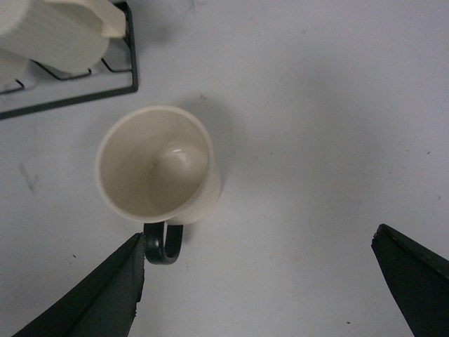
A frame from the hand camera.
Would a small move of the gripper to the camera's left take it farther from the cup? no
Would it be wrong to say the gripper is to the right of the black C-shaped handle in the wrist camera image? no
